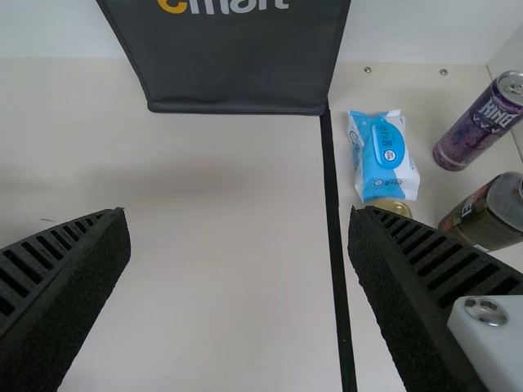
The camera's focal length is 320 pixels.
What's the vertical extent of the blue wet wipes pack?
6.0 centimetres
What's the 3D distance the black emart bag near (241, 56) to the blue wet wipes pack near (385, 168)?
25.2 centimetres
